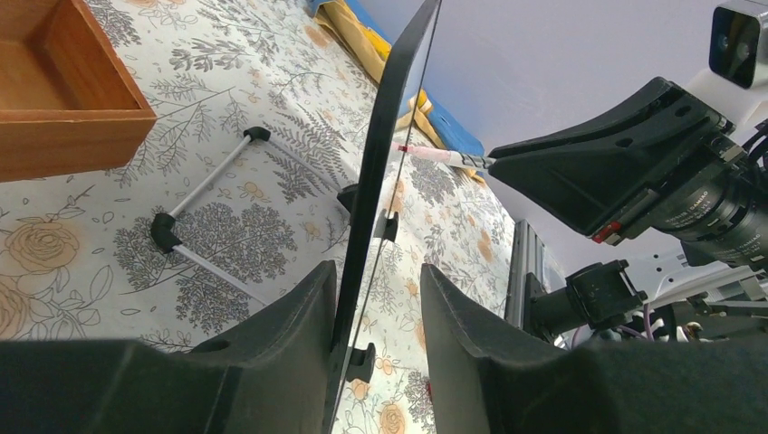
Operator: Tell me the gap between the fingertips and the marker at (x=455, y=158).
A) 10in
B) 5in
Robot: B
